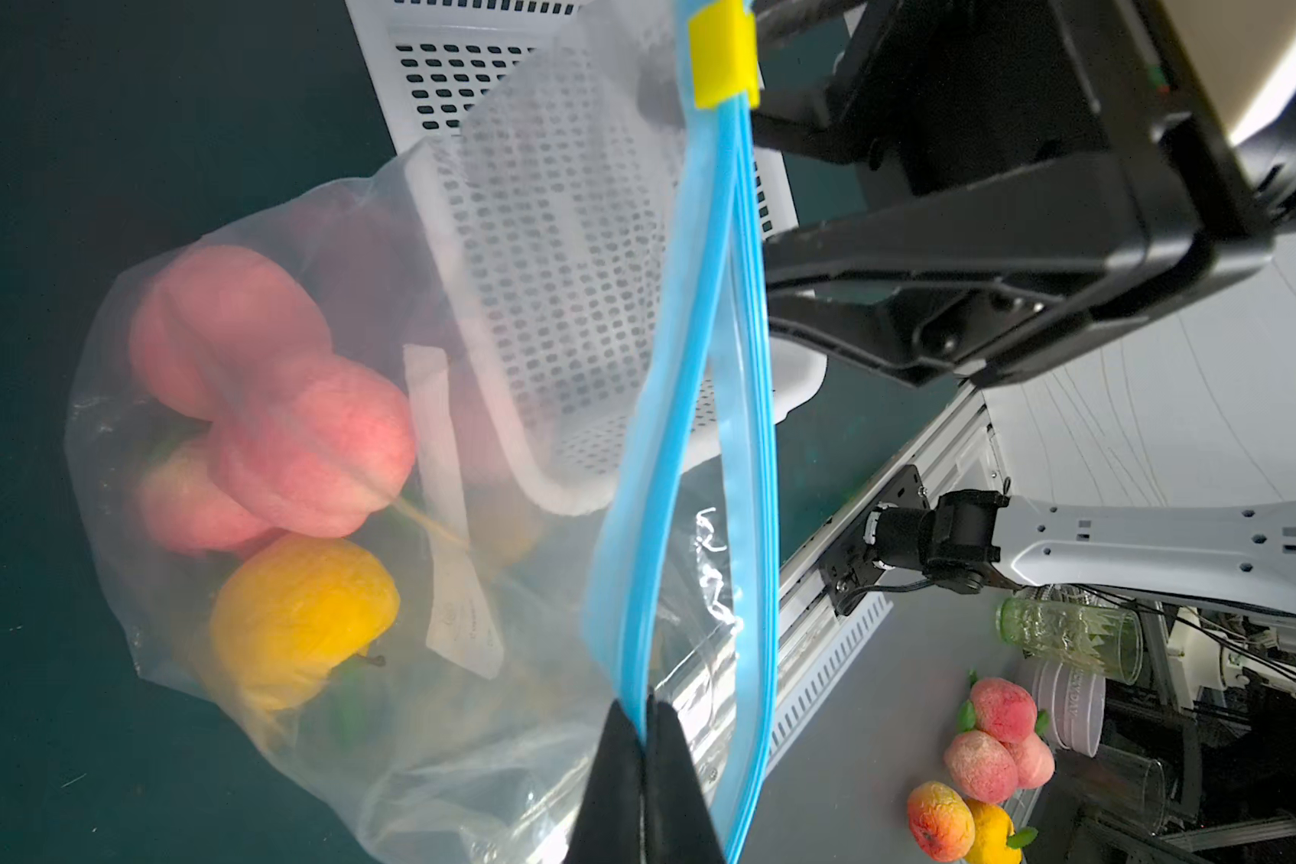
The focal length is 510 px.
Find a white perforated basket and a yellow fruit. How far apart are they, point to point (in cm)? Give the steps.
White perforated basket: at (442, 49), depth: about 33.8 cm
Yellow fruit: at (310, 600), depth: about 25.1 cm
Gap across the image: about 31.7 cm
Depth gap = 33.8 - 25.1 = 8.7 cm
Straight-line distance = sqrt(gap across the image^2 + depth gap^2) = sqrt(31.7^2 + 8.7^2) = 32.9 cm
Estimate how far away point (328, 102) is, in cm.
31.2
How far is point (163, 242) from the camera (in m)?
0.27
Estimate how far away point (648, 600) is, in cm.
8.7
